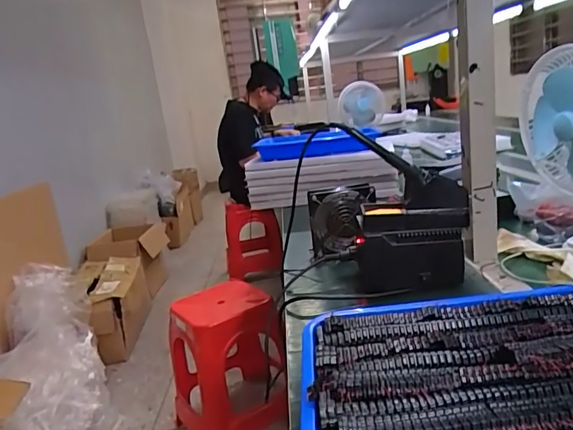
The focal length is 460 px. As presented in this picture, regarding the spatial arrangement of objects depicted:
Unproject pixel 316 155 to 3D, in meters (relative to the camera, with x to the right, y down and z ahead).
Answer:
(0.089, -0.175, 1.358)

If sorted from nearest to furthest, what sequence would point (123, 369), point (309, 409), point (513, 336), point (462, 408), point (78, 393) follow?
point (462, 408) < point (309, 409) < point (513, 336) < point (78, 393) < point (123, 369)

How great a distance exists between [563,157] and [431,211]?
25.5 cm

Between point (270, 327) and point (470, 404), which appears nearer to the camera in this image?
point (470, 404)

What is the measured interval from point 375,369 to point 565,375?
150 millimetres

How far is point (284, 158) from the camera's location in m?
1.309

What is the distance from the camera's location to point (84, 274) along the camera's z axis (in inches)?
106.29

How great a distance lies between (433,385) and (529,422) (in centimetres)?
7.7

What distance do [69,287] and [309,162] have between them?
140.1 centimetres

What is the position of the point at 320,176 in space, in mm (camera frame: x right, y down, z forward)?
(99, -110, 1315)

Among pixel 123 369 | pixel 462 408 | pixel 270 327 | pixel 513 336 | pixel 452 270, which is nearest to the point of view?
pixel 462 408

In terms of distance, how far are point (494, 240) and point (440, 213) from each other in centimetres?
15.7

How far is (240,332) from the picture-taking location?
56.86 inches

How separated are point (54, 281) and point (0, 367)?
41.1 cm

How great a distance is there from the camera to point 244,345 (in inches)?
70.75

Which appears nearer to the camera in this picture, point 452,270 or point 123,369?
point 452,270

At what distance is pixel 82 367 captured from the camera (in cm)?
170.3

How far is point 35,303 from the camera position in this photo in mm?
2026

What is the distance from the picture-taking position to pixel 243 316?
146.0 cm

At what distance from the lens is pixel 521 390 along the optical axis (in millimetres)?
343

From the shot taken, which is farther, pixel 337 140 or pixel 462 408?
pixel 337 140

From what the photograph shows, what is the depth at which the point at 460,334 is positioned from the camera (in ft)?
1.410

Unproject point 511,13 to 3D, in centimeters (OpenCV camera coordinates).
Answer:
(116.0, -104.1, 232.7)
